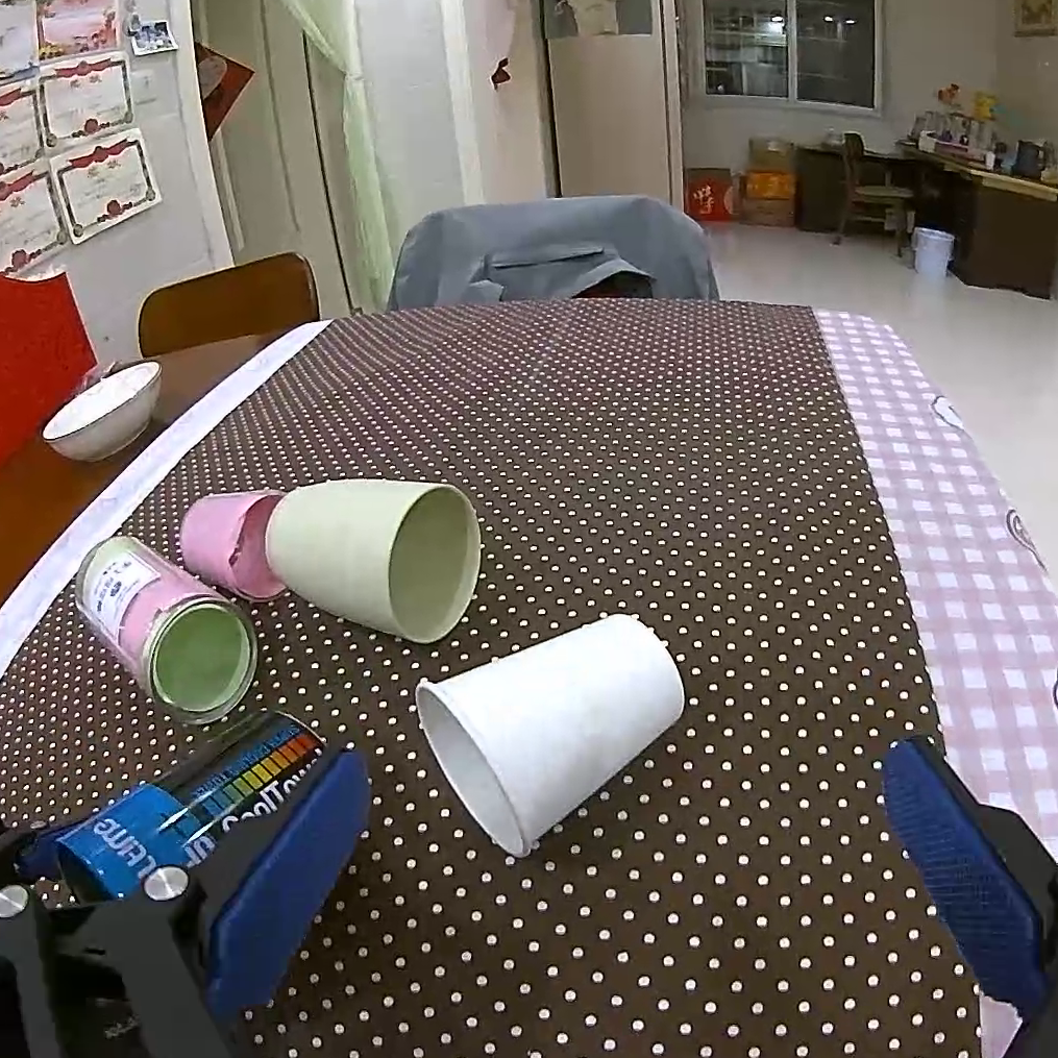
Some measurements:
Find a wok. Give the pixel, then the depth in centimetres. Not in frame
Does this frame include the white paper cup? Yes
